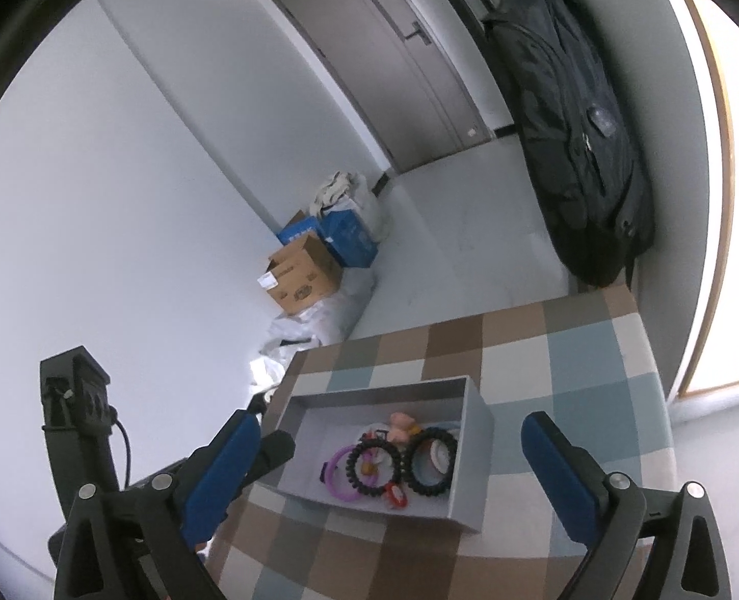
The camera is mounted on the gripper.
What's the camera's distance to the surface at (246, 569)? The depth is 8.6 in.
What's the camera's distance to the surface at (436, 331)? The depth is 13.4 in.
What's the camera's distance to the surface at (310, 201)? The depth is 66.8 in.
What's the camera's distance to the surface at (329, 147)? The depth is 76.4 in.
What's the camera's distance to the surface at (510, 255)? The depth is 40.3 in.
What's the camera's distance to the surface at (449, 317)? The depth is 38.6 in.
